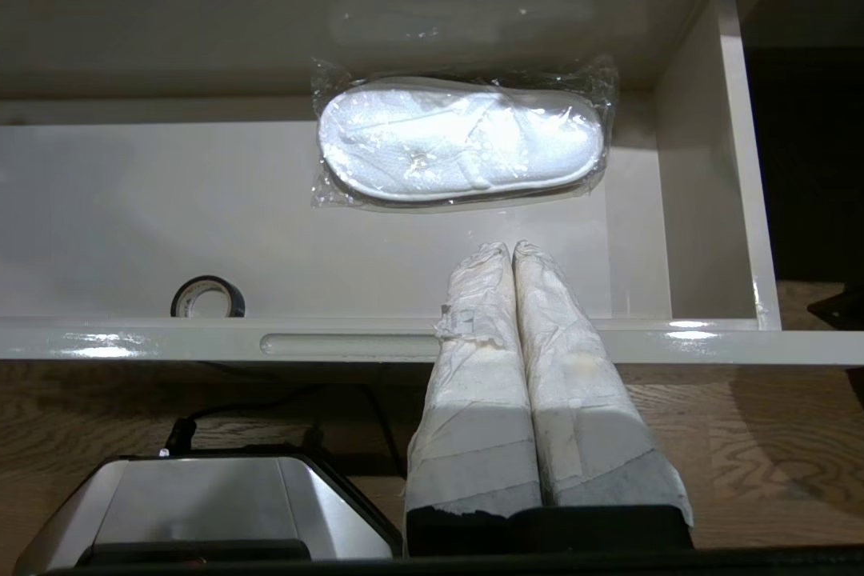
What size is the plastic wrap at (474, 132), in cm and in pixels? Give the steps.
True size ≈ 28.4 cm
Opposite edges: (318, 136), (610, 130)
Size in the image = √((610 − 318)² + (136 − 130)²) = 292 px
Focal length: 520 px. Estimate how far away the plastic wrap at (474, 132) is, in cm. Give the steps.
Depth = focal length × true size ÷ size in the image = 520 × 28.4 ÷ 292 = 50.6 cm
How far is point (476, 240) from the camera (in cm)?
50.9
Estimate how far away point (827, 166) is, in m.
0.947
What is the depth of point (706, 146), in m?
0.421
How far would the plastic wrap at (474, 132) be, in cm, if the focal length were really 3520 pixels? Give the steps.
Depth = focal length × true size ÷ size in the image = 3520 × 28.4 ÷ 292 = 342.4 cm
